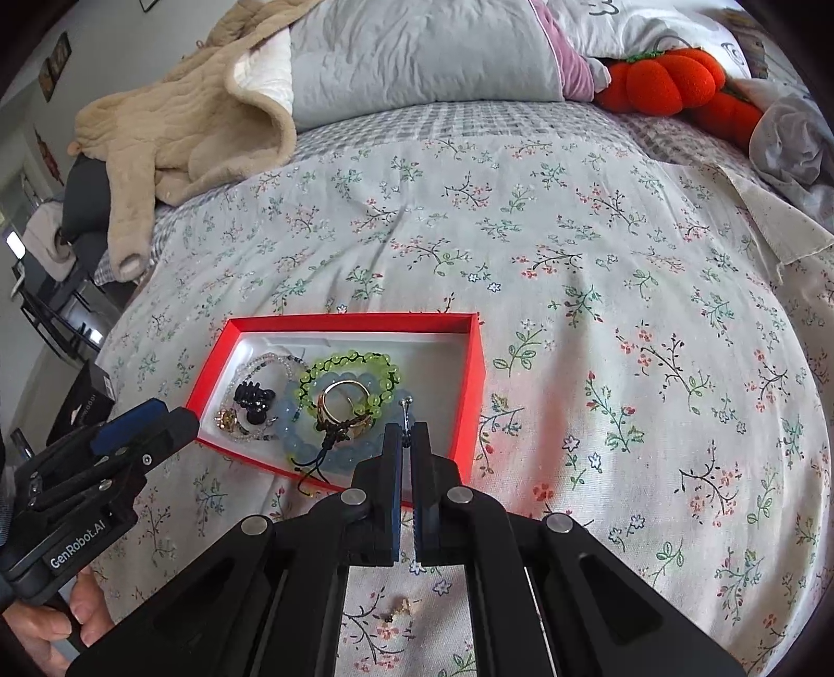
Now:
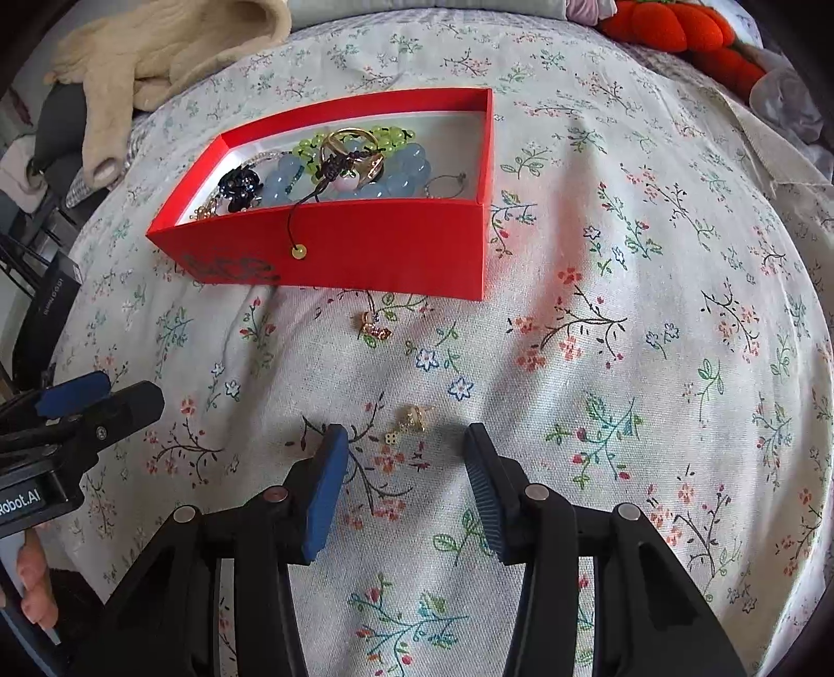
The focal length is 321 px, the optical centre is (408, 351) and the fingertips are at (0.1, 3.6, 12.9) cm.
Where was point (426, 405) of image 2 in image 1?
[415, 597]
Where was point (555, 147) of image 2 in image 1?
[550, 322]
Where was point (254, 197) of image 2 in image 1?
[268, 412]
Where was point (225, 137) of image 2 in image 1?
[236, 323]
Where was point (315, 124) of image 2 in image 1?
[315, 331]
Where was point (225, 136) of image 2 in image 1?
[236, 322]
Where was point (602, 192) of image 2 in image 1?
[589, 387]
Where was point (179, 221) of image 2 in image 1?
[204, 416]
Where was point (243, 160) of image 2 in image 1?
[254, 352]
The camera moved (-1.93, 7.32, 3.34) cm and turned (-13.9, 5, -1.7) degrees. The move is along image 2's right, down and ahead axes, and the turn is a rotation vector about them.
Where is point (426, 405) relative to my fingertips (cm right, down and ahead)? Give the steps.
Match in image 1: (415, 597)
Lens distortion: too large to triangulate
Depth ≈ 12.6 cm
Right of the camera = (x − centre x) × depth ÷ focal length = (426 − 408) × 12.6 ÷ 321 = 0.7 cm
Down from the camera = (y − centre y) × depth ÷ focal length = (405 − 351) × 12.6 ÷ 321 = 2.1 cm
Offset = (right, down, depth) − fingertips = (0.7, 2.1, 12.6) − (0.1, 3.6, 12.9) = (0.6, -1.5, -0.3) cm
Between the fingers? maybe
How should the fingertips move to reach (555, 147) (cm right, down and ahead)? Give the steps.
Match in image 1: (550, 322)
Lens distortion: too large to triangulate
Depth ≈ 16.9 cm
Right of the camera ≈ 10.1 cm
Down from the camera ≈ -14.0 cm
Offset = (right, down, depth) − fingertips = (10.1, -14.0, 16.9) − (0.1, 3.6, 12.9) = (10.0, -17.6, 4.0) cm
Between the fingers? no
